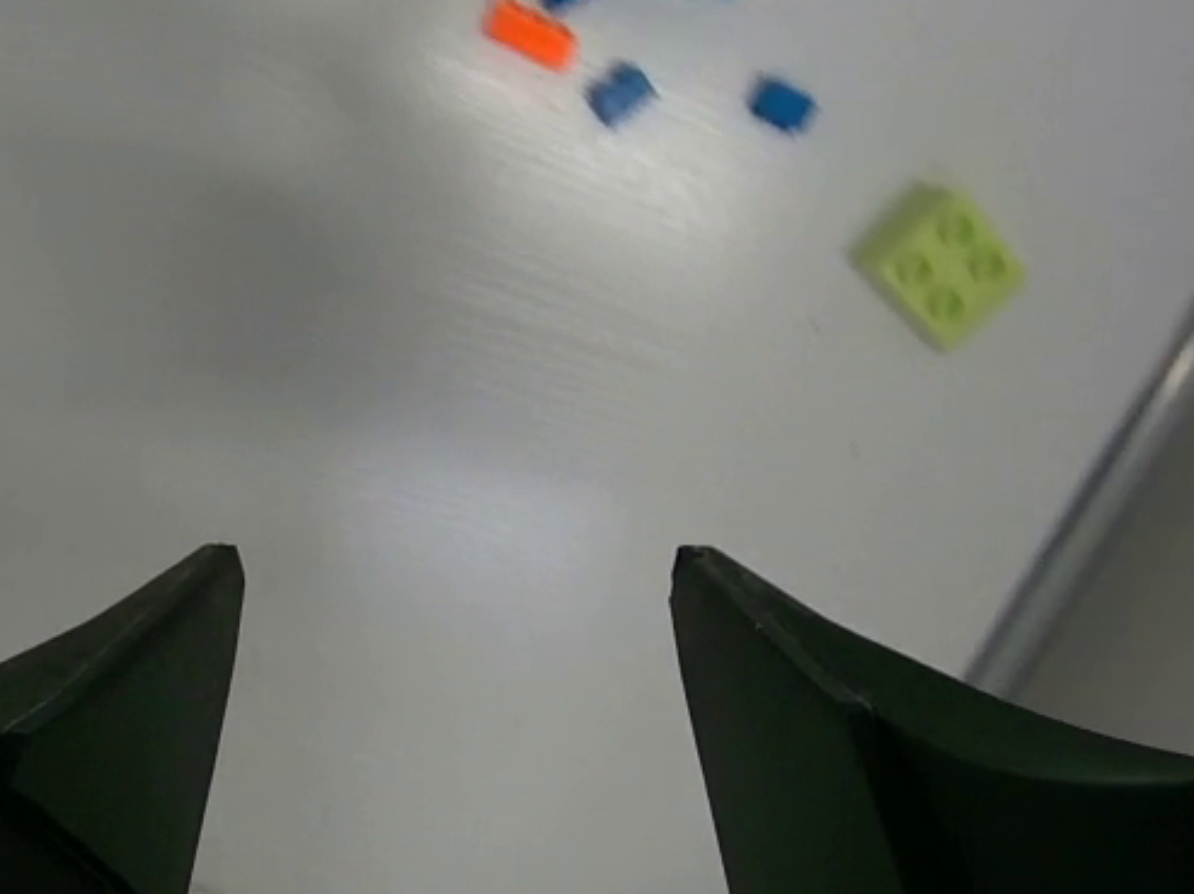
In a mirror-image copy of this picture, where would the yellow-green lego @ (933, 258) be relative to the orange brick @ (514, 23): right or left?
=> left
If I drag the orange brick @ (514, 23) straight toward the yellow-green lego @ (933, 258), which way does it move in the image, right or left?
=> right
